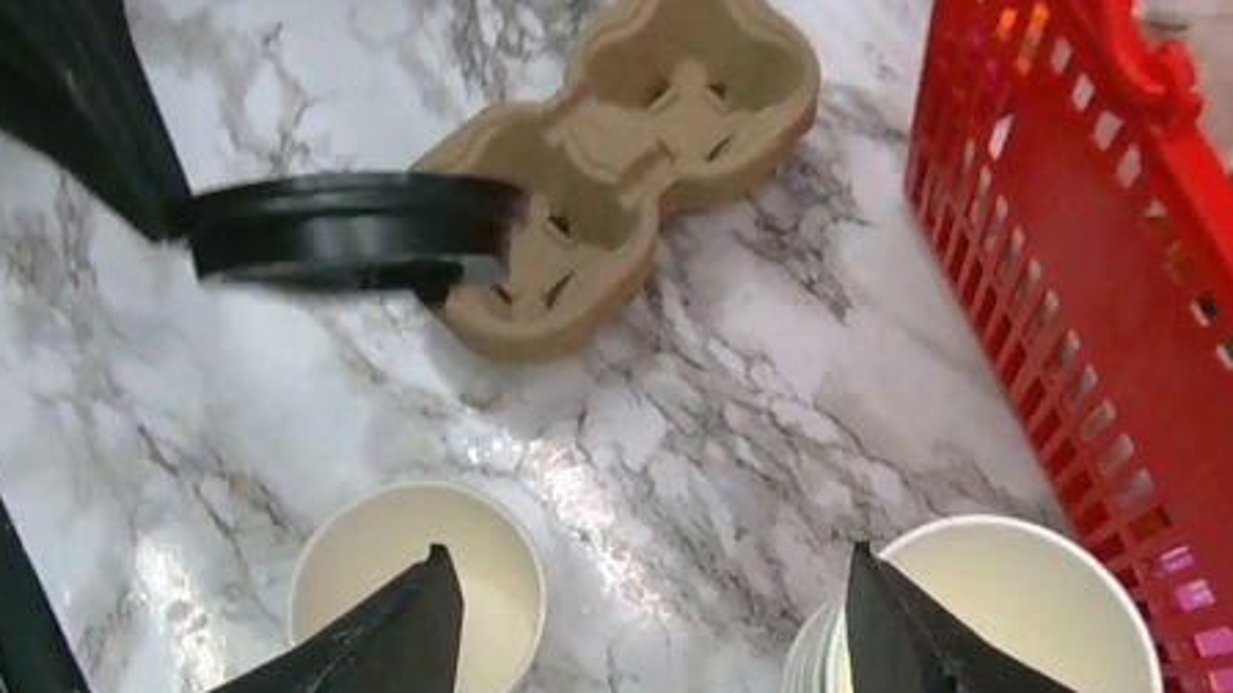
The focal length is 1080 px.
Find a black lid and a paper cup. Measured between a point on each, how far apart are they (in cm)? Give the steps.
Black lid: at (416, 232), depth ≈ 24.6 cm
Paper cup: at (386, 532), depth ≈ 39.7 cm
Offset in the image plane ≈ 9.5 cm
Depth offset = 39.7 - 24.6 = 15.1 cm
Total distance = √(offset in the image plane² + depth offset²) = √(9.5² + 15.1²) = 17.8 cm
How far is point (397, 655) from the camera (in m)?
0.12
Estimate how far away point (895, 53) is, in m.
0.58
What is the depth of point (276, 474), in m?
0.49
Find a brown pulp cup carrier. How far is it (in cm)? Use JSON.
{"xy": [683, 100], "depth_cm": 54.0}
